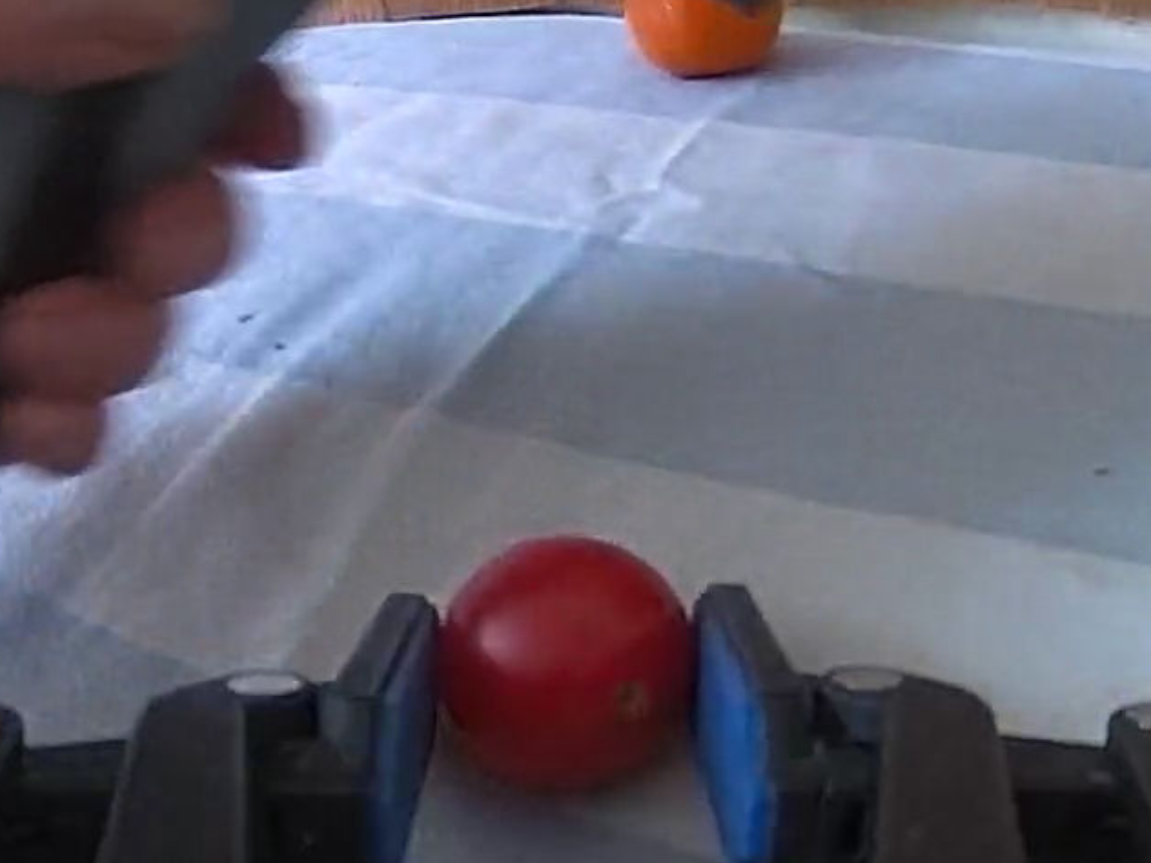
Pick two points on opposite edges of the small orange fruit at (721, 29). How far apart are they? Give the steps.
True span ≈ 3.8 cm
Edges: (625, 9), (776, 42)
Span in the image = √((776 - 625)² + (42 - 9)²) = 155 px
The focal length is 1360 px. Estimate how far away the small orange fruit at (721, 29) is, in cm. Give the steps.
Distance = focal length · true span / span in the image = 1360 · 3.8 / 155 = 33.3 cm
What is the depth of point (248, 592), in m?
0.194
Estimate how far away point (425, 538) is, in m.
0.200
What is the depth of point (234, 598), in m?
0.194
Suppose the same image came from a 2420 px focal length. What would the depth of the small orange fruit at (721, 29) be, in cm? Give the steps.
Distance = focal length · true span / span in the image = 2420 · 3.8 / 155 = 59.3 cm
